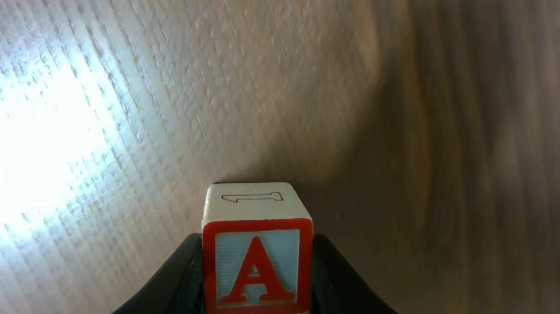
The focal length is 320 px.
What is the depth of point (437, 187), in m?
0.119
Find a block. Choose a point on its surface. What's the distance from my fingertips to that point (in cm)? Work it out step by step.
Where the fingertips would meet: at (252, 251), depth: about 9.5 cm
Block: at (257, 222), depth: about 8.2 cm
Ahead = object depth - fingertip depth = 8.2 - 9.5 = -1.3 cm
Right of the fingertips: about 0.2 cm
Down from the fingertips: about -1.2 cm
Straight-line distance = sqrt(ahead^2 + right^2 + down^2) = sqrt((-1.3)^2 + 0.2^2 + (-1.2)^2) = 1.8 cm
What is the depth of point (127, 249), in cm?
11.3
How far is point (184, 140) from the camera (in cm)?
10.6
